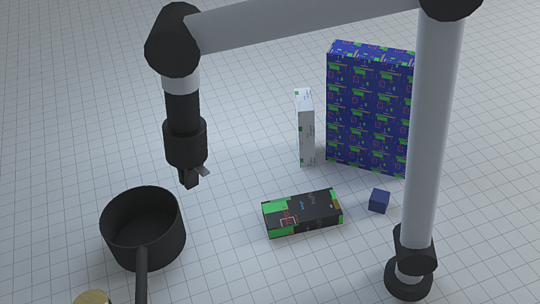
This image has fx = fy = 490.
Can you tell me whether the point at (175, 72) or the box at (305, 126) is closer to the camera? Format: JSON
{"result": "point at (175, 72)"}
Can you tell me whether the point at (109, 222) or the point at (113, 101) is closer to the camera? Format: JSON
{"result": "point at (109, 222)"}
Can you tell me whether the cube at (379, 201) or the point at (249, 120) is closer to the camera? Format: JSON
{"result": "cube at (379, 201)"}
What's the distance to the point at (148, 213) from the camera position? [m] A rough figure will do. Format: JSON
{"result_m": 1.17}
How far is the point at (249, 120) away from the box at (305, 126)? [m] A rough figure will do. Format: JSON
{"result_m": 0.28}
Need depth of the point at (139, 239) from the camera. [m] A rough figure will do. Format: JSON
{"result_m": 1.11}
I'd like the distance from the camera to the point at (538, 209). [m] A rough figure will do. Format: JSON
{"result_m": 1.10}
Can you measure the cube at (379, 201) to the point at (109, 222)? [m] A rough figure will do. Format: JSON
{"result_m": 0.60}
